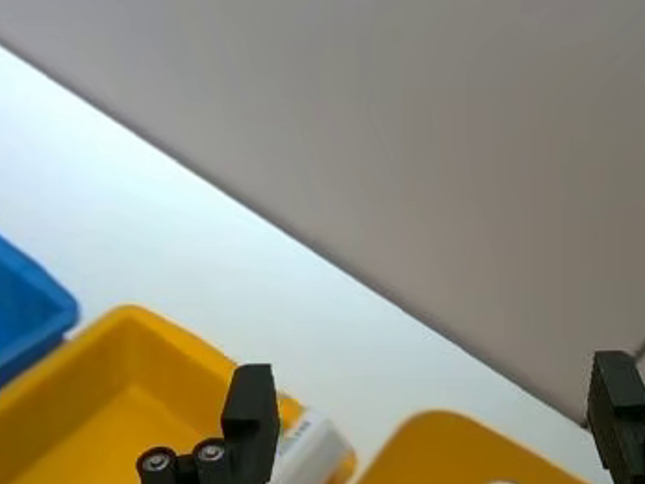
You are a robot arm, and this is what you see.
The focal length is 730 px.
the point at x=482, y=69 camera depth: 43 cm
estimated depth of the point at x=490, y=86: 43 cm
depth of the point at x=25, y=219: 61 cm
nearer the camera, the point at x=464, y=171 or the point at x=427, y=349: the point at x=464, y=171
the point at x=97, y=76 depth (from camera): 70 cm
viewer distance to the point at x=614, y=234: 42 cm
distance from the point at x=490, y=86 to the point at x=614, y=234: 11 cm
the point at x=464, y=171 / the point at x=482, y=69 distance: 7 cm
